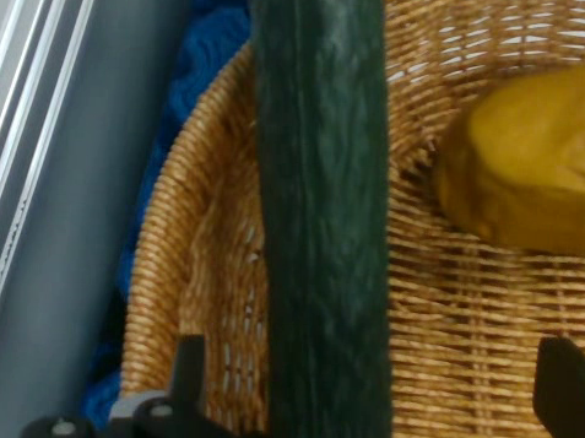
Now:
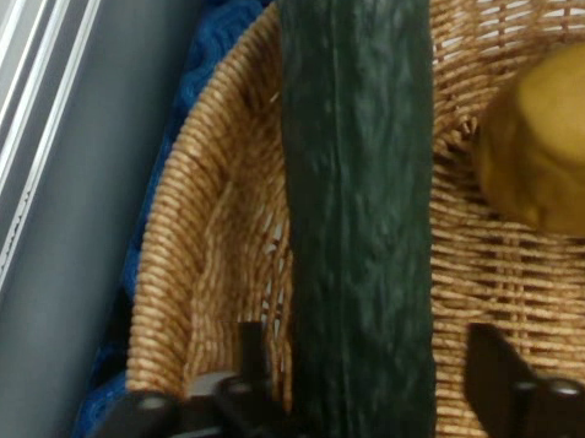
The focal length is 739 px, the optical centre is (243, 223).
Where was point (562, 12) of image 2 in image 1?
[519, 40]
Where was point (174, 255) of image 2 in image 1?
[162, 269]
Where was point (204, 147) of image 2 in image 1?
[188, 172]
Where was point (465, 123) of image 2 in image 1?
[430, 141]
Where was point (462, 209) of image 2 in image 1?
[428, 221]
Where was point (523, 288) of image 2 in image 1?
[480, 295]
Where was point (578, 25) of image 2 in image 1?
[534, 51]
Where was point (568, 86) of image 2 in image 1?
[513, 116]
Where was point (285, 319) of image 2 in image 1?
[265, 323]
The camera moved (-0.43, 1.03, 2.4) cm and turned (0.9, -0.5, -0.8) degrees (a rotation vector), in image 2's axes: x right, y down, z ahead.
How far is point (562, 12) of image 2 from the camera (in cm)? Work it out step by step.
Match in image 1: (519, 40)
Lens distortion: small
Corrected for the turn = (519, 40) rotated by (-0.9, 0.5, 0.8) degrees = (528, 56)
Parallax in y = 56 - 12 = 44 px
Pixels from centre = 56 - 223 = -167 px
Depth = (focal length * move down - pixels from centre * move ahead) / parallax = (739 * 1.03 - (-167) * 2.4) / 44 = (761.17 - (-400.8)) / 44 = 1161.97 / 44 = 26.4 cm
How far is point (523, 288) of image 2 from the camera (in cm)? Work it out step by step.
Match in image 1: (480, 295)
Lens distortion: small
Corrected for the turn = (480, 295) rotated by (-0.9, 0.5, 0.8) degrees = (486, 310)
Parallax in x = 486 - 523 = -37 px
Pixels from centre = 486 - 243 = 243 px
Depth = (focal length * move right - pixels from centre * move ahead) / parallax = (739 * (-0.43) - 243 * 2.4) / (-37) = (-317.77 - 583.2) / (-37) = -900.97 / (-37) = 24.4 cm
